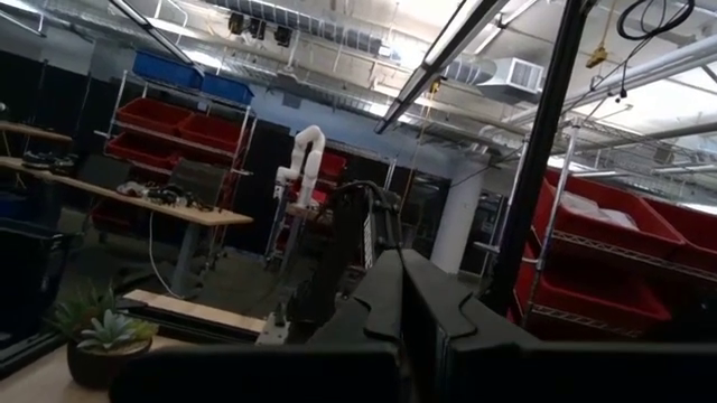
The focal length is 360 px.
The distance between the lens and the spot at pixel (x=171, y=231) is 2.83 m.
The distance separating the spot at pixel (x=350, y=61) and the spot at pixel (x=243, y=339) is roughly 4.10 m.
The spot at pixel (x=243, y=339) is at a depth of 0.71 m.
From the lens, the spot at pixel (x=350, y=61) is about 4.31 m away.
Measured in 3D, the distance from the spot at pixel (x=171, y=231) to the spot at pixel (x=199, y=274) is 0.56 m.
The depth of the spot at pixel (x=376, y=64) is 4.21 m.
